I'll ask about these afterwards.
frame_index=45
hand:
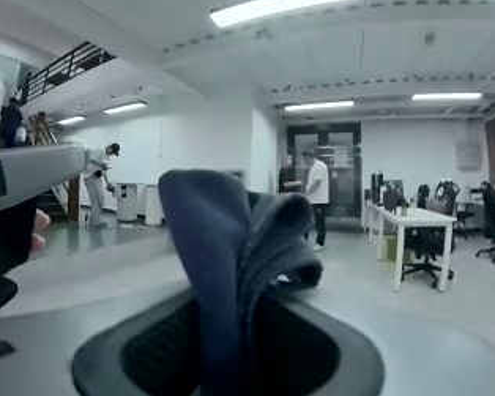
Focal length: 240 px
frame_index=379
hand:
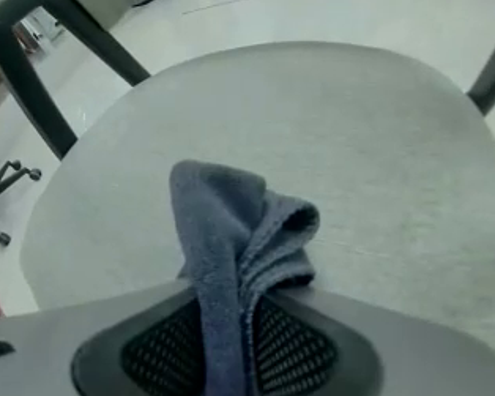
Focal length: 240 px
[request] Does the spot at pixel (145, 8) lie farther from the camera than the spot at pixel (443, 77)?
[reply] Yes.
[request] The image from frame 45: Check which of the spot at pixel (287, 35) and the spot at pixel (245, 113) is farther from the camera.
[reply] The spot at pixel (245, 113).
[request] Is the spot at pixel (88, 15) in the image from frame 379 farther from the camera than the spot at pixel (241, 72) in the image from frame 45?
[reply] No.
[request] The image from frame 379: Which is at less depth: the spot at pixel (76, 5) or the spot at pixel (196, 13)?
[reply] The spot at pixel (76, 5).
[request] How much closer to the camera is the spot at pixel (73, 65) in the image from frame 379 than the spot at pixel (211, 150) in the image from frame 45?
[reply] 2.19 meters.
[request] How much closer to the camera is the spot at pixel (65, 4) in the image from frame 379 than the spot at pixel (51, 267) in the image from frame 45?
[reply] 1.68 meters.
